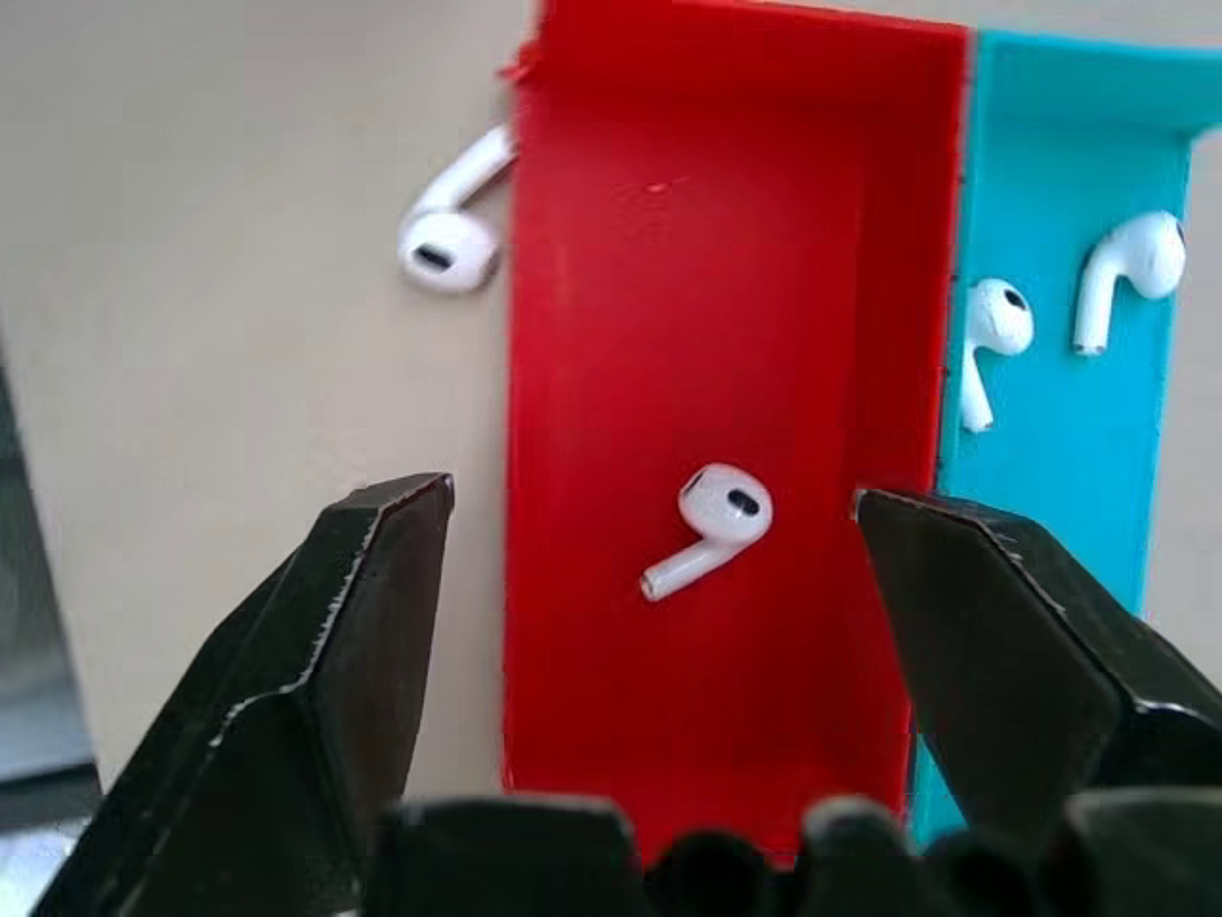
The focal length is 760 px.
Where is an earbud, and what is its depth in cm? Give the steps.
Location: (722, 501)
Edge pixels: (642, 590), (754, 478)
Size in pixels = sqrt((754 - 642)^2 + (590 - 478)^2) = 158 px
True size ≈ 3.2 cm
Distance from the camera = focal length * true size / size in pixels = 760 * 3.2 / 158 = 15.4 cm
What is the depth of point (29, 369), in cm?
14.4
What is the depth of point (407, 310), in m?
0.154
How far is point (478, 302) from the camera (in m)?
0.154
